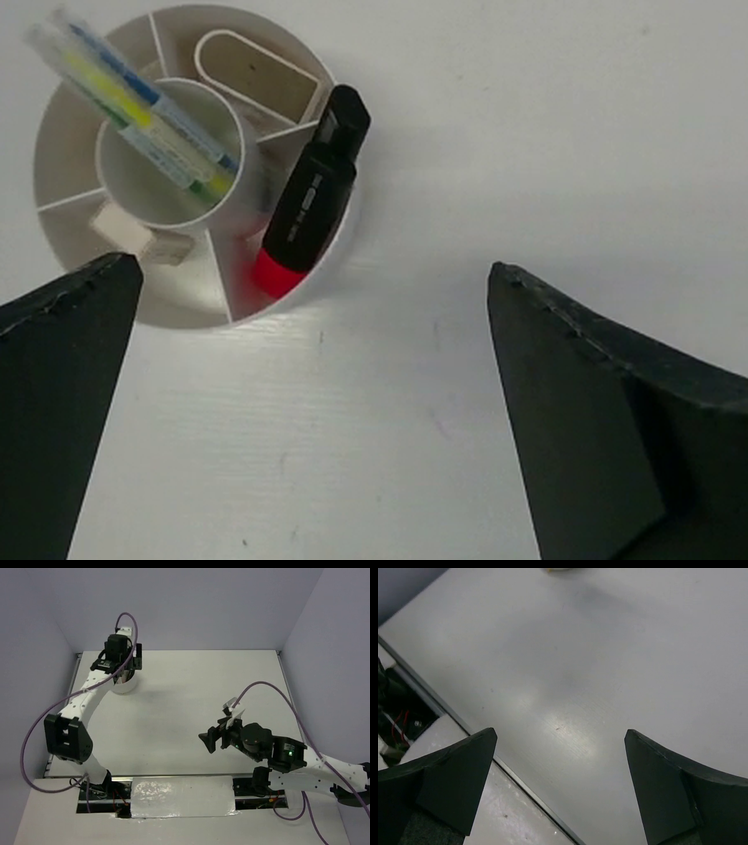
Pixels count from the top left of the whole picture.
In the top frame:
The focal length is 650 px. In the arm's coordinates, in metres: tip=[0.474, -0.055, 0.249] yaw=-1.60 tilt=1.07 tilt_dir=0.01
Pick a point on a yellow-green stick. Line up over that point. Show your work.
Yellow-green stick: at (138, 113)
Going straight down, the gripper lands at: (351, 304)
Offset right in the picture ~ -0.080 m
Offset up in the picture ~ 0.071 m
Picture right, in the arm's axes = (cos(yaw), sin(yaw)) = (cos(-1.60), sin(-1.60)) = (-0.029, -1.000)
Picture up, in the arm's axes = (-sin(yaw), cos(yaw)) = (1.000, -0.029)
Move = offset right * picture right + offset up * picture up = -0.080 * (-0.029, -1.000) + 0.071 * (1.000, -0.029) = (0.073, 0.078) m
Goal = tip + move = (0.474, -0.055) + (0.073, 0.078) = (0.547, 0.023) m
Distance to move = sqrt(0.073**2 + 0.078**2) = 0.107 m
Lined up already (within 0.02 m)? 0.107 >= 0.02, so no
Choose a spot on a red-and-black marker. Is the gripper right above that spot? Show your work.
Red-and-black marker: at (311, 195)
Going straight down, the gripper lands at: (351, 304)
Offset right in the picture ~ -0.012 m
Offset up in the picture ~ 0.041 m
Picture right, in the arm's axes = (cos(yaw), sin(yaw)) = (cos(-1.60), sin(-1.60)) = (-0.029, -1.000)
Picture up, in the arm's axes = (-sin(yaw), cos(yaw)) = (1.000, -0.029)
Move = offset right * picture right + offset up * picture up = -0.012 * (-0.029, -1.000) + 0.041 * (1.000, -0.029) = (0.041, 0.011) m
Goal = tip + move = (0.474, -0.055) + (0.041, 0.011) = (0.515, -0.044) m
Distance to move = sqrt(0.041**2 + 0.011**2) = 0.042 m
Lined up (within 0.02 m)? 0.042 >= 0.02, so no
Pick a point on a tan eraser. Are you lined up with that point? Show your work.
Tan eraser: at (256, 71)
Going straight down, the gripper lands at: (351, 304)
Offset right in the picture ~ -0.043 m
Offset up in the picture ~ 0.107 m
Picture right, in the arm's axes = (cos(yaw), sin(yaw)) = (cos(-1.60), sin(-1.60)) = (-0.029, -1.000)
Picture up, in the arm's axes = (-sin(yaw), cos(yaw)) = (1.000, -0.029)
Move = offset right * picture right + offset up * picture up = -0.043 * (-0.029, -1.000) + 0.107 * (1.000, -0.029) = (0.108, 0.040) m
Goal = tip + move = (0.474, -0.055) + (0.108, 0.040) = (0.582, -0.015) m
Distance to move = sqrt(0.108**2 + 0.040**2) = 0.115 m
Lined up (within 0.02 m)? 0.115 >= 0.02, so no
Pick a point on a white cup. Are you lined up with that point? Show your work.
White cup: at (63, 170)
Going straight down, the gripper lands at: (351, 304)
Offset right in the picture ~ -0.130 m
Offset up in the picture ~ 0.056 m
Picture right, in the arm's axes = (cos(yaw), sin(yaw)) = (cos(-1.60), sin(-1.60)) = (-0.029, -1.000)
Picture up, in the arm's axes = (-sin(yaw), cos(yaw)) = (1.000, -0.029)
Move = offset right * picture right + offset up * picture up = -0.130 * (-0.029, -1.000) + 0.056 * (1.000, -0.029) = (0.060, 0.128) m
Goal = tip + move = (0.474, -0.055) + (0.060, 0.128) = (0.534, 0.073) m
Distance to move = sqrt(0.060**2 + 0.128**2) = 0.141 m
Lined up (within 0.02 m)? 0.141 >= 0.02, so no
